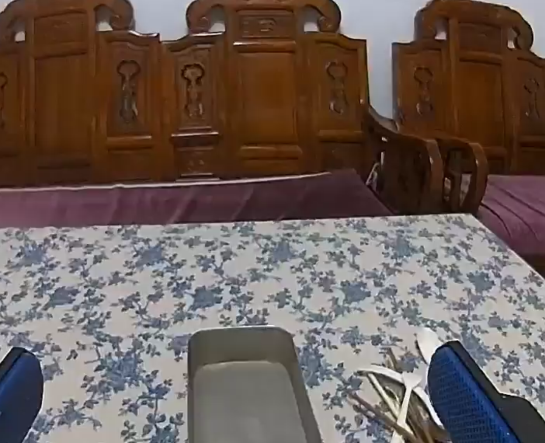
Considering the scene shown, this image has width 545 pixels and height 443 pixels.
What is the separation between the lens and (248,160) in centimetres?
157.9

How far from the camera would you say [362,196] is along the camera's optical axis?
1423 mm

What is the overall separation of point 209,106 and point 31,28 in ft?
2.31

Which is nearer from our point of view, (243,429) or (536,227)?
(243,429)

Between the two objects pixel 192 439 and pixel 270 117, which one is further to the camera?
pixel 270 117

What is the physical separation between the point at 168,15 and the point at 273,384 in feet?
4.45

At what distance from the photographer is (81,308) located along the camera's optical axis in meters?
0.67

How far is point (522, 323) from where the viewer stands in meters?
0.65

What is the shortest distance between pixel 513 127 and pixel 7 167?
74.17 inches

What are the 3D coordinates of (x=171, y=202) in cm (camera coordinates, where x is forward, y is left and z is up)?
(137.1, 29.3, 5.5)

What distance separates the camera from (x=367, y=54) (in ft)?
5.27

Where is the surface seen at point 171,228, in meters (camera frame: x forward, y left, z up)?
(0.947, 0.204, -0.015)

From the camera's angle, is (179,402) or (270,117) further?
(270,117)

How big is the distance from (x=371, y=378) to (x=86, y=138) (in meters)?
1.31

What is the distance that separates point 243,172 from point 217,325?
3.207ft

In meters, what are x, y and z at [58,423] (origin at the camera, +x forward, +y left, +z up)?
(0.460, 0.235, -0.228)

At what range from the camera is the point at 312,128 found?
159.0 cm

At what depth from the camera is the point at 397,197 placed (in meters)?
1.29

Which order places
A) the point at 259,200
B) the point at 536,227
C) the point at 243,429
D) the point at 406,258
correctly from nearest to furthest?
the point at 243,429
the point at 406,258
the point at 536,227
the point at 259,200

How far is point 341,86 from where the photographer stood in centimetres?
158.2

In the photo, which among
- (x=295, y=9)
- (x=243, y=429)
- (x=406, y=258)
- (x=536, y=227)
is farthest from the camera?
(x=295, y=9)

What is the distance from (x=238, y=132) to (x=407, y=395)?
1.21 m

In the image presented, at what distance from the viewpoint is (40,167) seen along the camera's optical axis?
1.51 meters
